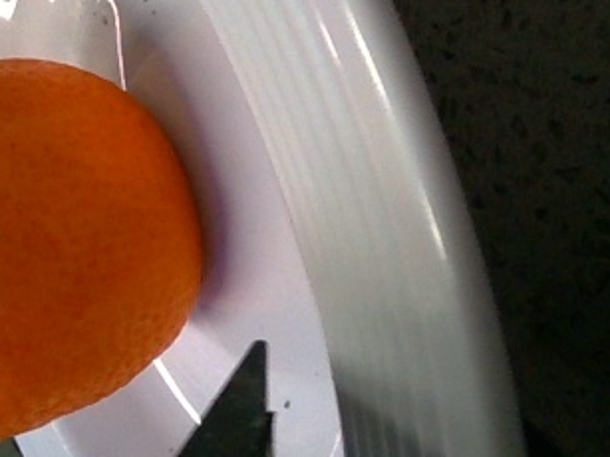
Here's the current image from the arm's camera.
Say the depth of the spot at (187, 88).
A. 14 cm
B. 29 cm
A.
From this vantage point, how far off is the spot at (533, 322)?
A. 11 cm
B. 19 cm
A.
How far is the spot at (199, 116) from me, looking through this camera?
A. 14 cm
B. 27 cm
A.
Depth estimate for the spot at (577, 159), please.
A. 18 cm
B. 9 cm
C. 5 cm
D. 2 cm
B.
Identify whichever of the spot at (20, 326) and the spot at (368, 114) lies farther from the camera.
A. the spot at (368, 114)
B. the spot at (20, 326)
B.
